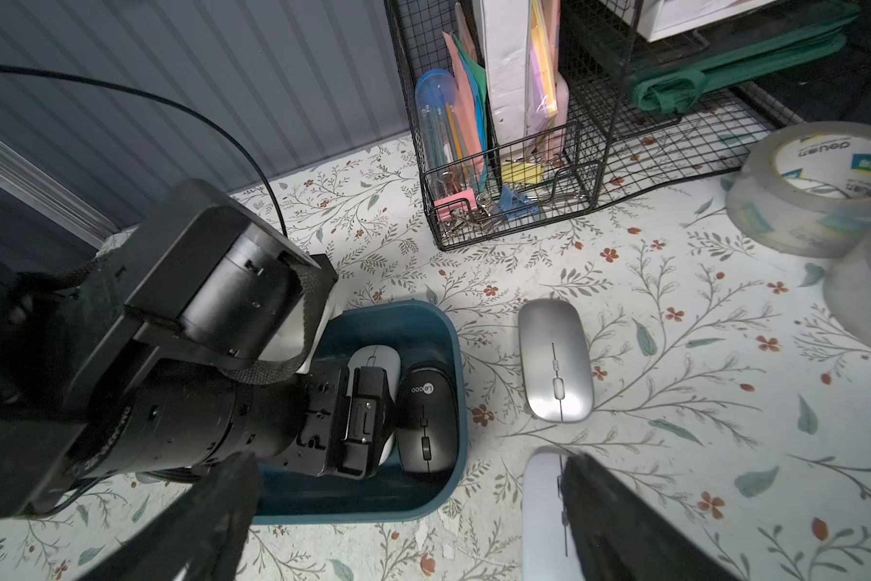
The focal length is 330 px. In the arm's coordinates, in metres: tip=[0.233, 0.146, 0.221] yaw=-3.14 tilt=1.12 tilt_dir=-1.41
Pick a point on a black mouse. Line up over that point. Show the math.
Black mouse: pixel (425, 402)
Going straight down, the gripper lands at: (495, 514)
Error right in the image ≈ -0.046 m
Error up in the image ≈ 0.076 m
Image right, in the arm's axes = (cos(yaw), sin(yaw)) = (cos(-3.14), sin(-3.14)) = (-1.000, -0.002)
Image up, in the arm's axes = (-sin(yaw), cos(yaw)) = (0.002, -1.000)
Move = error right × image right + error up × image up = -0.046 × (-1.000, -0.002) + 0.076 × (0.002, -1.000) = (0.046, -0.076) m
Goal = tip + move = (0.233, 0.146) + (0.046, -0.076) = (0.279, 0.070) m
Distance to move = √(0.046² + (-0.076)²) = 0.089 m
Already lined up (within 0.02 m)? 0.089 ≥ 0.02, so no
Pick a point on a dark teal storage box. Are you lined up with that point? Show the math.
Dark teal storage box: pixel (409, 325)
Going straight down, the gripper lands at: (495, 514)
Error right in the image ≈ -0.061 m
Error up in the image ≈ 0.149 m
Image right, in the arm's axes = (cos(yaw), sin(yaw)) = (cos(-3.14), sin(-3.14)) = (-1.000, -0.002)
Image up, in the arm's axes = (-sin(yaw), cos(yaw)) = (0.002, -1.000)
Move = error right × image right + error up × image up = -0.061 × (-1.000, -0.002) + 0.149 × (0.002, -1.000) = (0.061, -0.149) m
Goal = tip + move = (0.233, 0.146) + (0.061, -0.149) = (0.294, -0.003) m
Distance to move = √(0.061² + (-0.149)²) = 0.161 m
Lined up (within 0.02 m)? 0.161 ≥ 0.02, so no
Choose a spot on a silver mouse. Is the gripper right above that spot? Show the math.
Silver mouse: pixel (554, 354)
Going straight down, the gripper lands at: (495, 514)
Error right in the image ≈ 0.070 m
Error up in the image ≈ 0.109 m
Image right, in the arm's axes = (cos(yaw), sin(yaw)) = (cos(-3.14), sin(-3.14)) = (-1.000, -0.002)
Image up, in the arm's axes = (-sin(yaw), cos(yaw)) = (0.002, -1.000)
Move = error right × image right + error up × image up = 0.070 × (-1.000, -0.002) + 0.109 × (0.002, -1.000) = (-0.070, -0.109) m
Goal = tip + move = (0.233, 0.146) + (-0.070, -0.109) = (0.163, 0.037) m
Distance to move = √((-0.070)² + (-0.109)²) = 0.130 m
Lined up (within 0.02 m)? 0.130 ≥ 0.02, so no
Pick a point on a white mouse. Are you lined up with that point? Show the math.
White mouse: pixel (377, 356)
Going straight down, the gripper lands at: (495, 514)
Error right in the image ≈ -0.100 m
Error up in the image ≈ 0.127 m
Image right, in the arm's axes = (cos(yaw), sin(yaw)) = (cos(-3.14), sin(-3.14)) = (-1.000, -0.002)
Image up, in the arm's axes = (-sin(yaw), cos(yaw)) = (0.002, -1.000)
Move = error right × image right + error up × image up = -0.100 × (-1.000, -0.002) + 0.127 × (0.002, -1.000) = (0.100, -0.127) m
Goal = tip + move = (0.233, 0.146) + (0.100, -0.127) = (0.333, 0.019) m
Distance to move = √(0.100² + (-0.127)²) = 0.162 m
Lined up (within 0.02 m)? 0.162 ≥ 0.02, so no
